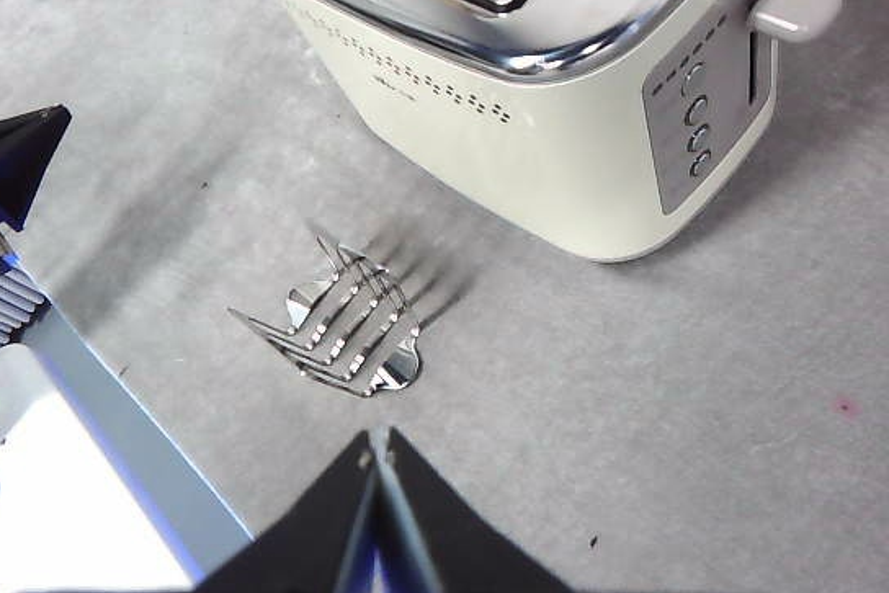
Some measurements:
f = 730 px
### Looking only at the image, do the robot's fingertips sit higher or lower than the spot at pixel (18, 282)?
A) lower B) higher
A

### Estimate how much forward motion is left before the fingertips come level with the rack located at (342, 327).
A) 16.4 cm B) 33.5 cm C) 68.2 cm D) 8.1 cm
B

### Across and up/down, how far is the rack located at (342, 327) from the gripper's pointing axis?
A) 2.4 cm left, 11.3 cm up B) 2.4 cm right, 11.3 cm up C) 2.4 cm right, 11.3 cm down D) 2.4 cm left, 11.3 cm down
D

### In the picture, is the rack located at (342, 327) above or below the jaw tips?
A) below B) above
B

